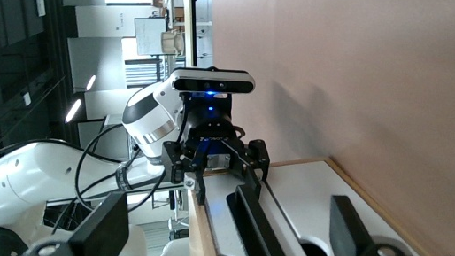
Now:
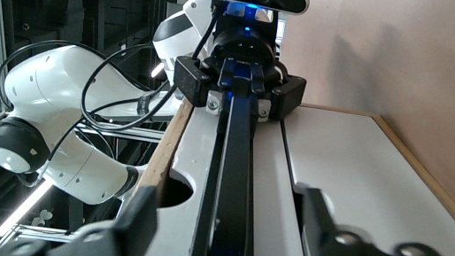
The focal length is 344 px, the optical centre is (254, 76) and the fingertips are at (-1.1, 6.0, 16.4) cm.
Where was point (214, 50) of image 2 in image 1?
[190, 132]
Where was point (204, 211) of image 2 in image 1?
out of view
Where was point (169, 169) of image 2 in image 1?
[217, 255]
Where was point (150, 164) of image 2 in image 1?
out of view
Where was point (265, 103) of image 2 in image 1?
[258, 171]
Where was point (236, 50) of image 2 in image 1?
[207, 129]
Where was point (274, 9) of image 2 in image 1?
[230, 92]
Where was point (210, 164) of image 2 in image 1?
[242, 241]
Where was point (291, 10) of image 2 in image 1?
[242, 91]
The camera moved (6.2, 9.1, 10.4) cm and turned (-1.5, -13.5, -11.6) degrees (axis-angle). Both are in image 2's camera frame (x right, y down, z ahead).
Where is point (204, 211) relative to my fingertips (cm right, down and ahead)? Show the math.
In image 1: out of view, so can't triangulate
Depth by eye ≈ 17.9 cm
Right of the camera = (x - centre x) × depth / focal length = (204 - 254) × 17.9 / 344 = -2.6 cm
Down from the camera = (y - centre y) × depth / focal length = (211 - 76) × 17.9 / 344 = 7.0 cm
From the fingertips = (right, down, depth) - fingertips = (-2.6, 7.0, 17.9) - (-1.1, 6.0, 16.4) = (-1.5, 1.0, 1.5) cm
If I closed now, would that point be between the fingertips? maybe
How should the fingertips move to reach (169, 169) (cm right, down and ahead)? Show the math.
In image 1: (217, 255)
Lens distortion: small
Without the rotation = (217, 255) rotated by (1.5, 13.5, 11.6) degrees = (264, 239)
Shift in x = 264 - 169 = 95 px
Pixels from centre = 264 - 254 = 10 px
Depth = (focal length × move right - pixels from centre × move ahead) / shift = (344 × 6.2 - 10 × 10.4) / 95 = (2132.8 - 104) / 95 = 2028.8 / 95 = 21.4 cm
Right of the camera = (x - centre x) × depth / focal length = (169 - 254) × 21.4 / 344 = -5.3 cm
Down from the camera = (y - centre y) × depth / focal length = (169 - 76) × 21.4 / 344 = 5.8 cm
From the fingertips = (right, down, depth) - fingertips = (-5.3, 5.8, 21.4) - (-1.1, 6.0, 16.4) = (-4.2, -0.2, 5.0) cm
If I closed now, would that point be between the fingertips? no
